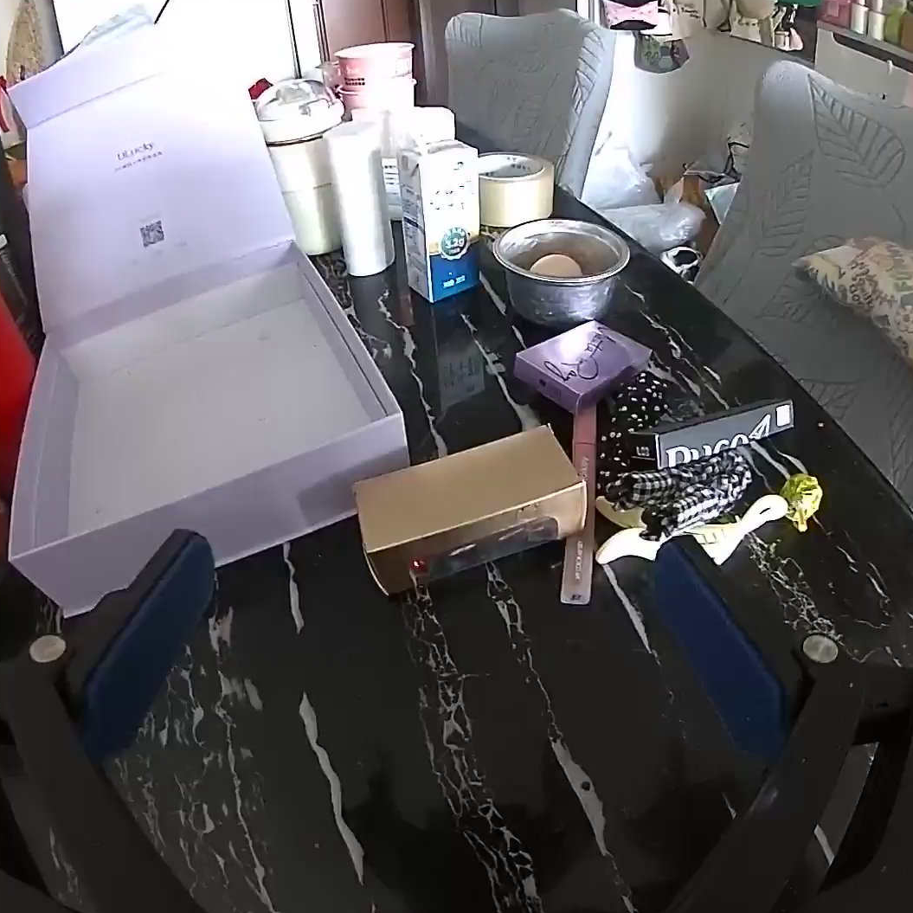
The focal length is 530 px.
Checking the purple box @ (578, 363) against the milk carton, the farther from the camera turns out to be the milk carton.
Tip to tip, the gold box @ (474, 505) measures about 3.9 inches.
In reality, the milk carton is 2.3 inches wide.
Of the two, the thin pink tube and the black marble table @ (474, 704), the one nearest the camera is the black marble table.
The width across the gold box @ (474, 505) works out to 2.1 inches.
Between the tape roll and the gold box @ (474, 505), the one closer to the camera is the gold box.
